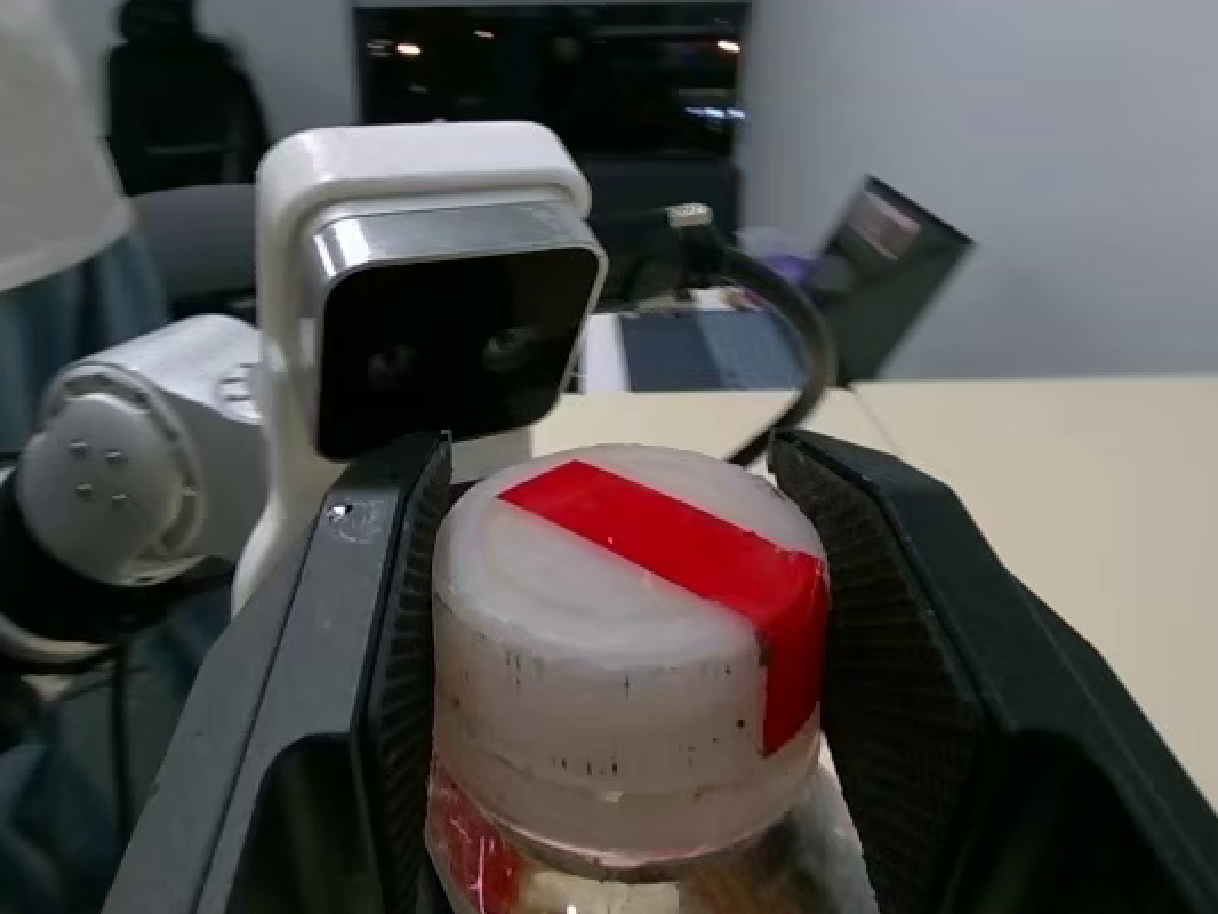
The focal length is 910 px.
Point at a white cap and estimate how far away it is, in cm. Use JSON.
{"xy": [606, 691], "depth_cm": 7.3}
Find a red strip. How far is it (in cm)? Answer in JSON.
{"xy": [768, 583], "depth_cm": 7.8}
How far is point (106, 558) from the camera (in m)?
0.221
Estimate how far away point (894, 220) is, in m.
1.024
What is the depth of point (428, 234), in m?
0.119
